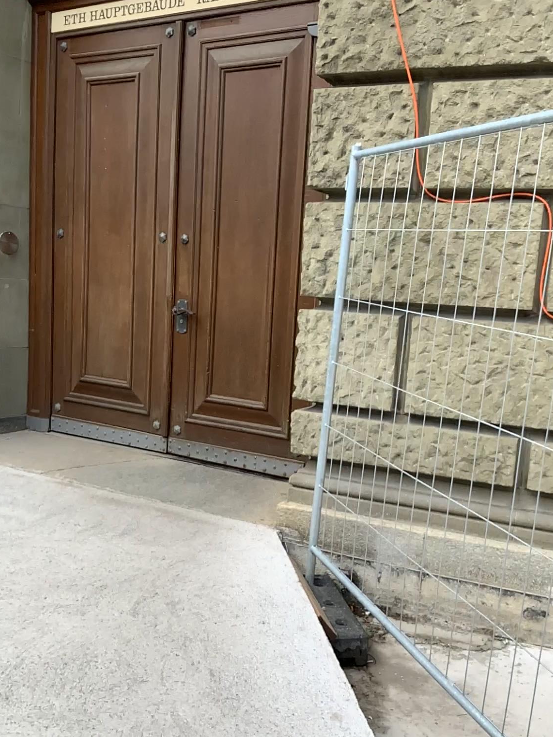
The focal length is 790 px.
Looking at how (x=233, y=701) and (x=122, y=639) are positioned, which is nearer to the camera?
(x=233, y=701)

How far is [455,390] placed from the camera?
3.55 metres

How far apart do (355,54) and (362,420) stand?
1.68 meters

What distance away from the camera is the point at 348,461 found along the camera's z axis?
3.79 m

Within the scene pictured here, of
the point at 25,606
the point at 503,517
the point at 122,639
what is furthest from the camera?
the point at 503,517

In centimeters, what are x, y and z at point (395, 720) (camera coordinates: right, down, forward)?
(43, 127, 280)

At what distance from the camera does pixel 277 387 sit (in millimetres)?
4809

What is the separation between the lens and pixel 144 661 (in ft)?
8.70

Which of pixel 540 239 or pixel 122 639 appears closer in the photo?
pixel 122 639

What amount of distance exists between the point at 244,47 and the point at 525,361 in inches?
111

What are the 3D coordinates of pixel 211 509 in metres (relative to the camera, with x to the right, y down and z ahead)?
(-0.35, 0.75, 4.17)

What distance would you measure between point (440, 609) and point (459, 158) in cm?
202

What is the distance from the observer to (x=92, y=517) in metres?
4.02

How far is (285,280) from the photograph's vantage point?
4789 millimetres

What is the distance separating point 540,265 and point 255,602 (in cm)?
173

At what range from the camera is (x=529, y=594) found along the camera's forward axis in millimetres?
3460

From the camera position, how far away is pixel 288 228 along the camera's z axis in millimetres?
4749

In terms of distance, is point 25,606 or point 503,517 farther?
point 503,517

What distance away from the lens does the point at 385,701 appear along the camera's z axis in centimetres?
292

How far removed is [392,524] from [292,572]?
56 centimetres

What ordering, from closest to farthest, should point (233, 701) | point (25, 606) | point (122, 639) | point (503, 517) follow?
point (233, 701)
point (122, 639)
point (25, 606)
point (503, 517)

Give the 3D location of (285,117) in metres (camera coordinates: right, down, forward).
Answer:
(0.05, -1.48, 4.74)

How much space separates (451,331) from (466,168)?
700mm
